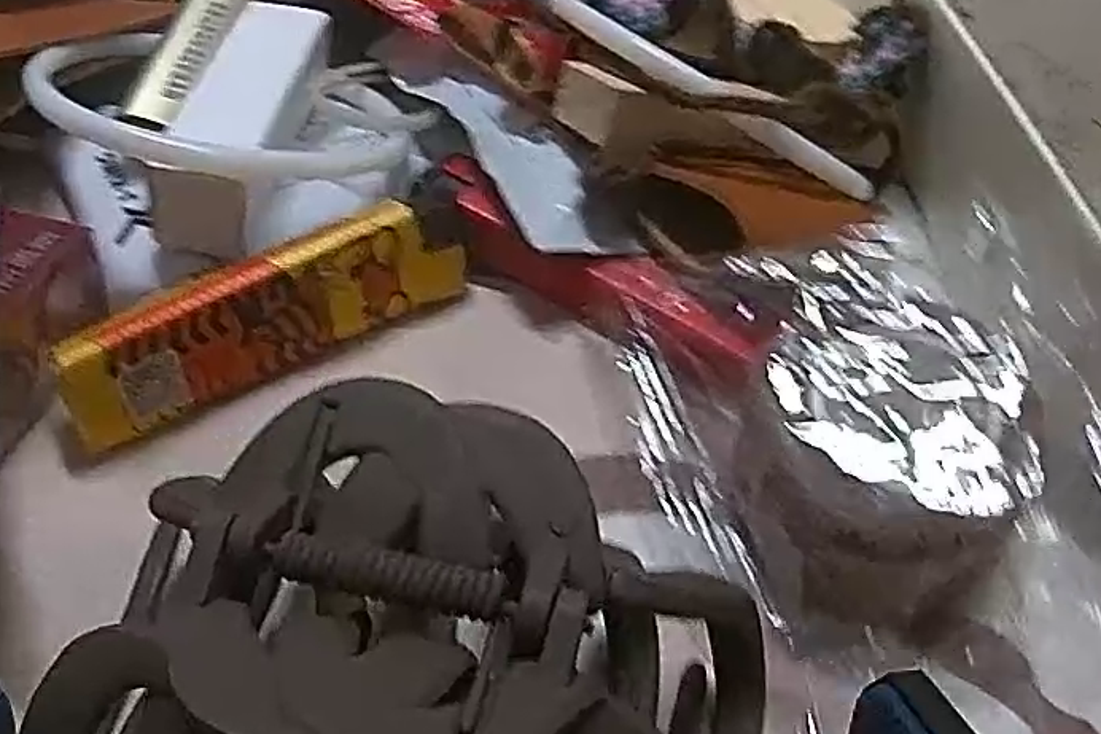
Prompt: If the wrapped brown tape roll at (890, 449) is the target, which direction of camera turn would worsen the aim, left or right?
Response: left

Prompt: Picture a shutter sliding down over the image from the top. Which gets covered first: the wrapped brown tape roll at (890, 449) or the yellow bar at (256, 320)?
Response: the yellow bar

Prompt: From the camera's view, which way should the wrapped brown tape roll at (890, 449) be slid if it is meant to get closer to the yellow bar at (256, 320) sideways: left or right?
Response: left

